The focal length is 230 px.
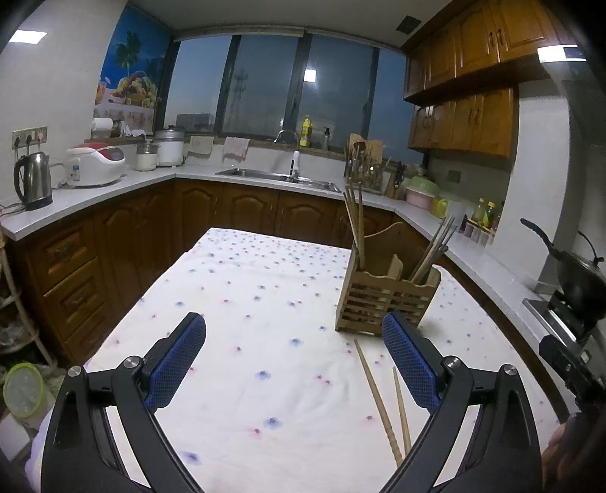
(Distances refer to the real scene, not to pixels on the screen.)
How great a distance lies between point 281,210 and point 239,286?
1.010 m

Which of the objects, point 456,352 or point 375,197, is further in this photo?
point 375,197

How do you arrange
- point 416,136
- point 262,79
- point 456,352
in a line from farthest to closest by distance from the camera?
point 262,79
point 416,136
point 456,352

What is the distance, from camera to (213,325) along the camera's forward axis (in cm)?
33.5

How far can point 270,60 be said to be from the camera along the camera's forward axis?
1.619m

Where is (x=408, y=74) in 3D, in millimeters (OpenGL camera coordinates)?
(1005, 1501, -1402)

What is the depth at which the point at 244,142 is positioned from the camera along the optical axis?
174.2 cm

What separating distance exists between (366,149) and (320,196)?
60.5 centimetres

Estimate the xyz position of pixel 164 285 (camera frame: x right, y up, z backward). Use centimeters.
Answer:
(-23.9, -6.9, -39.0)

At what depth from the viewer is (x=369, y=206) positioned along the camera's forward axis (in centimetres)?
136.0

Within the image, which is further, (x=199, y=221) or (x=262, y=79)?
(x=262, y=79)

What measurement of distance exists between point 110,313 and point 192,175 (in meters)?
0.962

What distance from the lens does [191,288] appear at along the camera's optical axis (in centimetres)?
40.4

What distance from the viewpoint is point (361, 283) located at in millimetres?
334

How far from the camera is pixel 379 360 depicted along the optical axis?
31.4cm

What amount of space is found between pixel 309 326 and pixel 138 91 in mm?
2261

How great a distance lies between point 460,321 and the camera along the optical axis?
16.40 inches

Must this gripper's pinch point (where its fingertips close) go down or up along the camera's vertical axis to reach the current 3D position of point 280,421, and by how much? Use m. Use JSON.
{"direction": "down", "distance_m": 0.158}

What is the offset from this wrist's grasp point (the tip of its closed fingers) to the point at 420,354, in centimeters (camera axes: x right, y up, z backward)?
(4.9, -0.5, 5.8)

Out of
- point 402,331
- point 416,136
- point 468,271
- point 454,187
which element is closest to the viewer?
point 402,331

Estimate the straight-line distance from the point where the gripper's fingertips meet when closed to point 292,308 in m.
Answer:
0.288

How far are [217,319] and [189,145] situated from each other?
1.907 m

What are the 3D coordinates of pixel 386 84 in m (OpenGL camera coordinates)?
(0.859, 1.497, -1.610)

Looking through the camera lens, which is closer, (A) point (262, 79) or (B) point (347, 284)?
(B) point (347, 284)

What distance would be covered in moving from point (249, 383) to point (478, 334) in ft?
1.583

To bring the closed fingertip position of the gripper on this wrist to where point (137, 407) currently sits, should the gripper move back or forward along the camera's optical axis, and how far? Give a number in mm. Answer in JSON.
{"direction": "back", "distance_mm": 87}

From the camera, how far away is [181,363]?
0.080 meters
